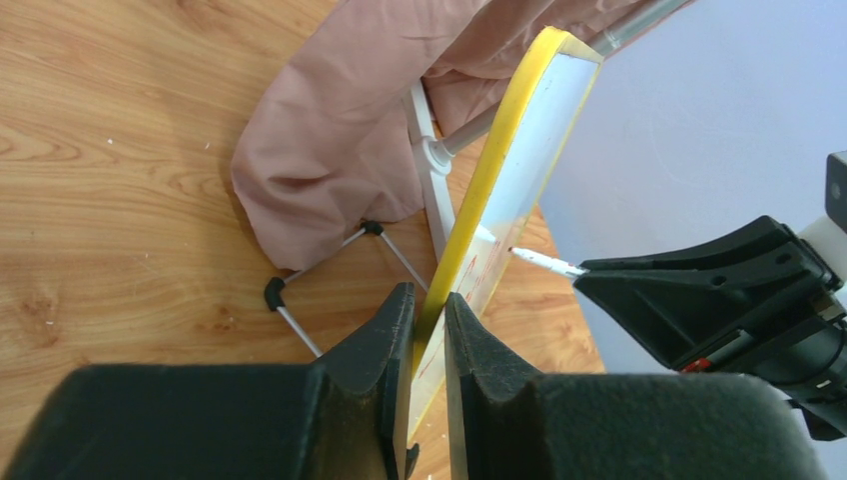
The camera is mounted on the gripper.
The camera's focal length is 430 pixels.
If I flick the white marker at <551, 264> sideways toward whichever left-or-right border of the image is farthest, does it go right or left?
left
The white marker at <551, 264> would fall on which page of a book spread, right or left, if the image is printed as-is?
right
